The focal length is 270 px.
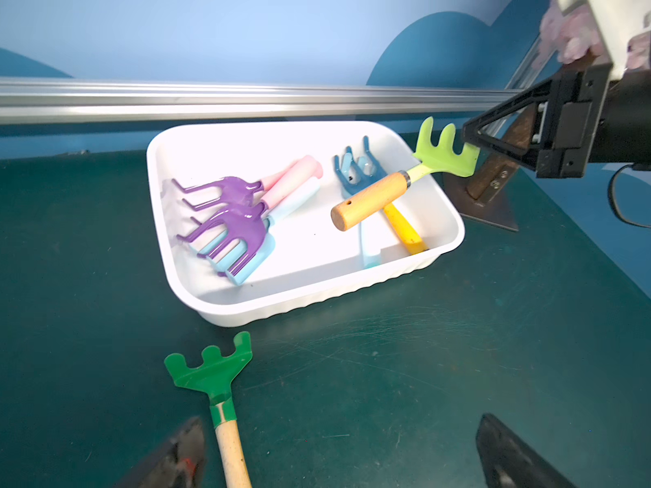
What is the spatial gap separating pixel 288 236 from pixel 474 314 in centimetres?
26.6

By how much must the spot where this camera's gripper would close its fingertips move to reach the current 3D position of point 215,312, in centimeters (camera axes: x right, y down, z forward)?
(-9.6, -0.1, 13.5)

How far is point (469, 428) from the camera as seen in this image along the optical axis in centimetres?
27.4

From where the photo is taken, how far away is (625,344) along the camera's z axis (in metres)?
0.373

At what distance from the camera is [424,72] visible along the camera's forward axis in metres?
0.514

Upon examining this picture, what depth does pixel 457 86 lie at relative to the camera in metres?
0.561

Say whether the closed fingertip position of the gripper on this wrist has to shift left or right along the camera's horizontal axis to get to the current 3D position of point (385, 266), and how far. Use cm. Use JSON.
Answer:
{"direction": "right", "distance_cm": 5.8}

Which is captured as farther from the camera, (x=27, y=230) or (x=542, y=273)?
(x=542, y=273)

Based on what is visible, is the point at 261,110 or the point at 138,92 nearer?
the point at 138,92

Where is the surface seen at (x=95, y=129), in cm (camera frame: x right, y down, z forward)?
(-29.5, -13.7, 37.7)

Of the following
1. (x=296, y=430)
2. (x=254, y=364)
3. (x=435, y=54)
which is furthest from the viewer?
(x=435, y=54)

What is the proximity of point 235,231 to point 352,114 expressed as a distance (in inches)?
11.13

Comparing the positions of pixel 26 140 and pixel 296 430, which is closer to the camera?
pixel 296 430

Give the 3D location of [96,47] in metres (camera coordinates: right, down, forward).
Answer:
(-0.261, -0.211, 0.339)

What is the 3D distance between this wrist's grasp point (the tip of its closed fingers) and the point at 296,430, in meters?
0.192

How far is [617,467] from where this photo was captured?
27.8 cm

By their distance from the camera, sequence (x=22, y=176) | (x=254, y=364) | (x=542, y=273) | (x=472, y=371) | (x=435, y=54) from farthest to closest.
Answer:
(x=435, y=54) > (x=542, y=273) > (x=22, y=176) > (x=472, y=371) > (x=254, y=364)

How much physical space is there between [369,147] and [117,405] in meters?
0.429

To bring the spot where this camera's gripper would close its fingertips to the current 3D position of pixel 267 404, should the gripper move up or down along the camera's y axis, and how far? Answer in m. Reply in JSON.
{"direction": "down", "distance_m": 0.088}

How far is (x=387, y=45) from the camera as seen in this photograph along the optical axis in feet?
1.497

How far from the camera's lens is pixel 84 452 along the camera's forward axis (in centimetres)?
22.0

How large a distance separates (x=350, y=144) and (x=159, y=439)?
41.2cm

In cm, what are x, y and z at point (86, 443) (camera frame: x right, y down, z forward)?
(-18.9, 14.8, 22.3)

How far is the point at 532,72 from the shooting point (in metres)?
0.574

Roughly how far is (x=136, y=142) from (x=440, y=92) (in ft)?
1.667

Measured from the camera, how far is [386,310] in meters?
0.331

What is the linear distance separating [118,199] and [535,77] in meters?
0.806
